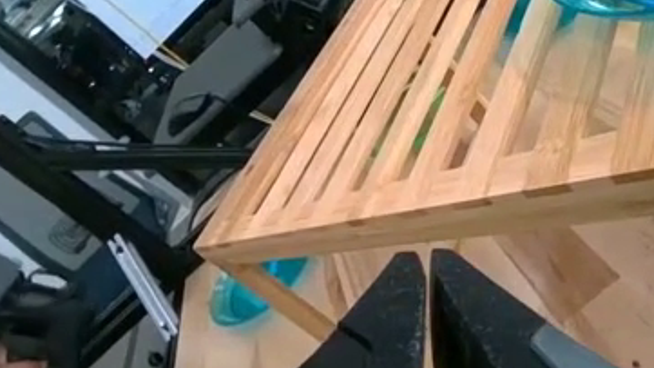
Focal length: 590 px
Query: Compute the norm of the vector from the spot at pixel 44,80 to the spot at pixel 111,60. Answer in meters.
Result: ~0.411 m
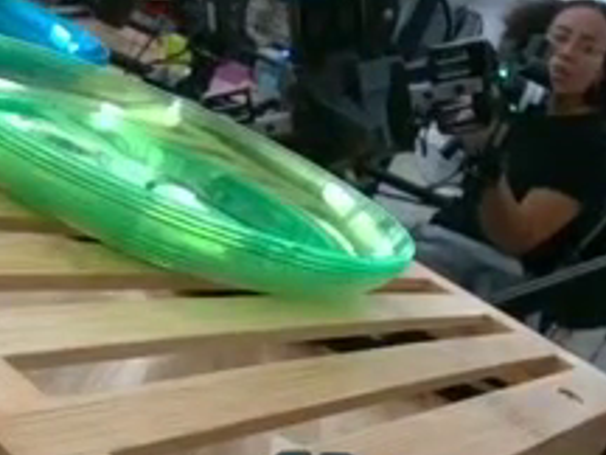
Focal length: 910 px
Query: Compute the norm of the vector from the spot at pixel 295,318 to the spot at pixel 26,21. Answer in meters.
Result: ~0.265 m
